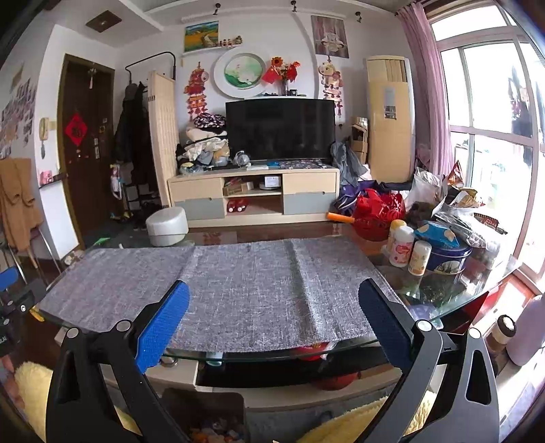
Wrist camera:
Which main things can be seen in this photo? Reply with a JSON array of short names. ["television", "TV cabinet", "glass table", "grey cloth", "plastic bags", "white containers", "round wall frame", "red flowers", "red hanging decorations", "door", "curtain", "window", "gripper fingers"]
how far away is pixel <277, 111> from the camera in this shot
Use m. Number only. 1.84
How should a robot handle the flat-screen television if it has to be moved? Hold it firmly by its frame and keep it upright, without pressing on the screen.
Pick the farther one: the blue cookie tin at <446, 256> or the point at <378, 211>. point at <378, 211>
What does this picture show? A cluttered living room seen past a gripper's black and blue fingers, with a grey cloth over a glass table in front and a television on a wooden cabinet behind.
